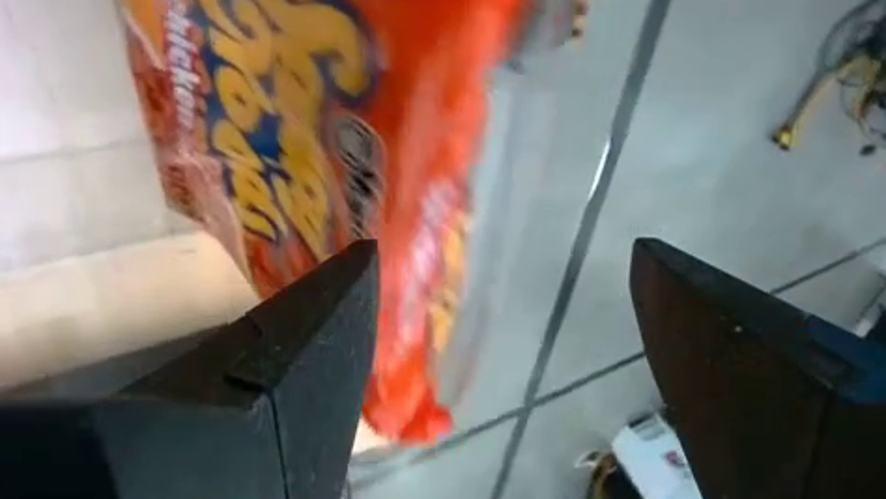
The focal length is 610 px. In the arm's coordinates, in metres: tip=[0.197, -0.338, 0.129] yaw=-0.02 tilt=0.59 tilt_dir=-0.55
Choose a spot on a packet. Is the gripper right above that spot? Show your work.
Packet: at (320, 40)
Where the gripper would land: (300, 24)
Offset right in the image ~ -0.019 m, after correcting for the viewing angle (in raw pixels, the point is right of the landing spot)
Offset up in the image ~ 0.035 m, after correcting for the viewing angle (in raw pixels, the point is below the landing spot)
Image right, in the arm's axes = (cos(yaw), sin(yaw)) = (cos(-0.02), sin(-0.02)) = (1.000, -0.020)
Image up, in the arm's axes = (-sin(yaw), cos(yaw)) = (0.020, 1.000)
Move = offset right * image right + offset up * image up = -0.019 * (1.000, -0.020) + 0.035 * (0.020, 1.000) = (-0.018, 0.035) m
New position = tip + move = (0.197, -0.338) + (-0.018, 0.035) = (0.179, -0.303) m
Length of the move = sqrt((-0.018)**2 + 0.035**2) = 0.039 m
Lined up (within 0.02 m)? 0.039 >= 0.02, so no
